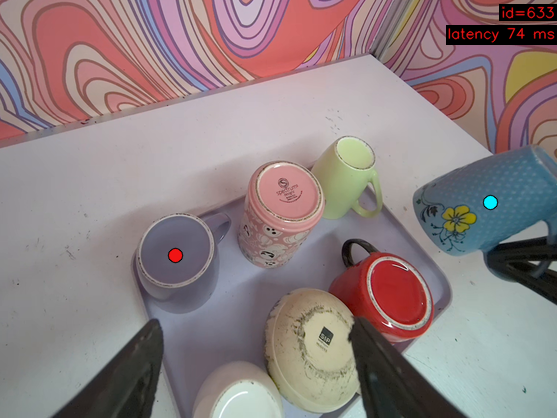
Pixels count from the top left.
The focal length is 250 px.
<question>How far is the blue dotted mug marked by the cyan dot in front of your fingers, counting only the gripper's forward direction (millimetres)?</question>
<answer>About 131 mm</answer>
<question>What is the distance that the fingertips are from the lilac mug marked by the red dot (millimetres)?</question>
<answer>About 169 mm</answer>
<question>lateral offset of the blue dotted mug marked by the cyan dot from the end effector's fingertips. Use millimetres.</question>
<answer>Right by 212 mm</answer>
